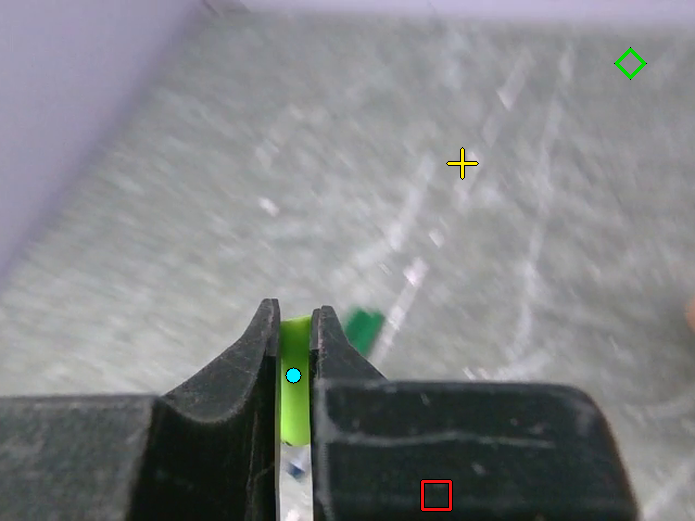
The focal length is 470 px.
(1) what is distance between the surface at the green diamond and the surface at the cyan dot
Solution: The segment joining the surface at the green diamond and the surface at the cyan dot has a length of 44.0cm.
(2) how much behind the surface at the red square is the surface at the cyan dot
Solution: In this image, the surface at the cyan dot is behind the surface at the red square by roughly 9.9cm.
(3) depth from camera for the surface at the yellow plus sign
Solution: The surface at the yellow plus sign appears at a camera distance of 43.3cm.
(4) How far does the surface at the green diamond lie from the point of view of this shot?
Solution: The distance from the camera to the surface at the green diamond is 41.9cm.
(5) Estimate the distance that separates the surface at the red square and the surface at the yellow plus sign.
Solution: As the crow flies, the surface at the red square to the surface at the yellow plus sign is 42.8cm.
